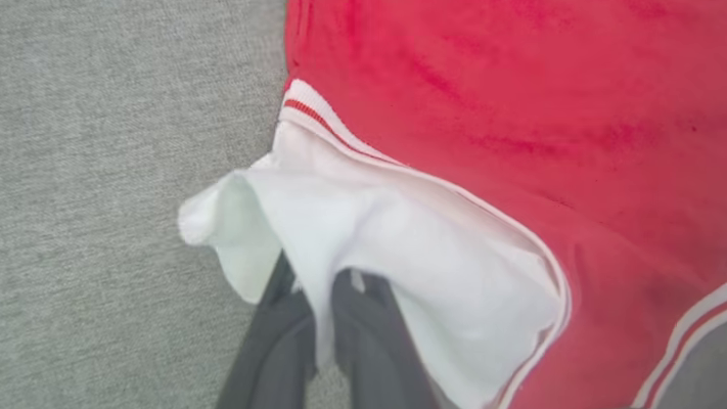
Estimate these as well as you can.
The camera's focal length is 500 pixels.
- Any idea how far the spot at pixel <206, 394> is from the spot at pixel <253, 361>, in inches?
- 4.3 inches.
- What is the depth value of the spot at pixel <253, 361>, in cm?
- 6.7 centimetres.
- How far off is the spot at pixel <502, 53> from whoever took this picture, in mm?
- 209 millimetres.
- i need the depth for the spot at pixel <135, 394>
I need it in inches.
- 6.1 inches.
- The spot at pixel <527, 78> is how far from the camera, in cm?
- 21.0 centimetres.
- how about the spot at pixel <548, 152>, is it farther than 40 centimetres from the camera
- No.
